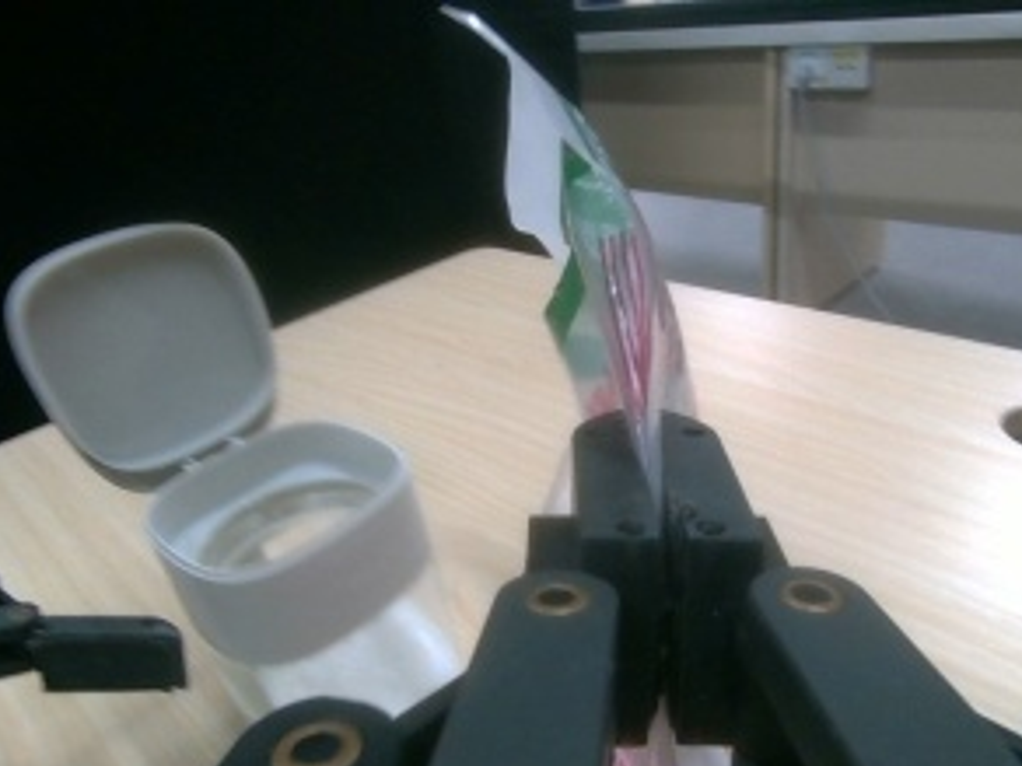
(1) What distance is the lid from the camera at? Roughly is fine. Write numbers in words.
Solution: two hundred forty-five millimetres
(2) Before I pick it up, is the lid wider than 47 millimetres?
Solution: yes
